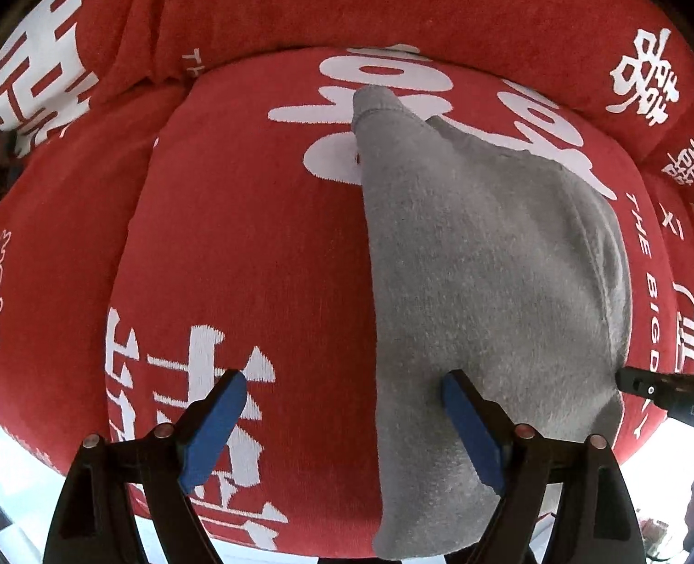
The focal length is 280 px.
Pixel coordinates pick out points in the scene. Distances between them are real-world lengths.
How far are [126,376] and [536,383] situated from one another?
265 mm

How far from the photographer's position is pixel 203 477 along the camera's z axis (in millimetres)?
60

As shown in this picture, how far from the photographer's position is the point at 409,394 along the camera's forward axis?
11.2 centimetres

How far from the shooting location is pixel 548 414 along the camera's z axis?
10.3 centimetres

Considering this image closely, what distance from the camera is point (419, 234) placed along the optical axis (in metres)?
0.122

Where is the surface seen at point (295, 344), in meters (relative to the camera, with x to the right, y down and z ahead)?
(-0.030, 0.036, 0.160)

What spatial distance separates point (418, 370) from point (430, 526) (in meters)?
0.088

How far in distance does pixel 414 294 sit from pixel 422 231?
0.028 m

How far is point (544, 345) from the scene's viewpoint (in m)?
0.112

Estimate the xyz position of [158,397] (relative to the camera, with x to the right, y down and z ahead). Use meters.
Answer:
(-0.130, 0.078, 0.152)

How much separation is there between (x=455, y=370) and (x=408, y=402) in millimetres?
25

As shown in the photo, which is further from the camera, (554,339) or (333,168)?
(333,168)

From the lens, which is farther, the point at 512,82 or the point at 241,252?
the point at 512,82

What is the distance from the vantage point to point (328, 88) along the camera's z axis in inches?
8.57

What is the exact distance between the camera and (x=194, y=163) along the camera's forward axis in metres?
0.198

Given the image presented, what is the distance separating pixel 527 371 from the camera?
108 millimetres

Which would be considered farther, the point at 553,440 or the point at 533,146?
the point at 533,146

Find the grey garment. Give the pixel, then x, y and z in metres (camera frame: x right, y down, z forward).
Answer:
[479,267], at (0.059, -0.007, 0.117)
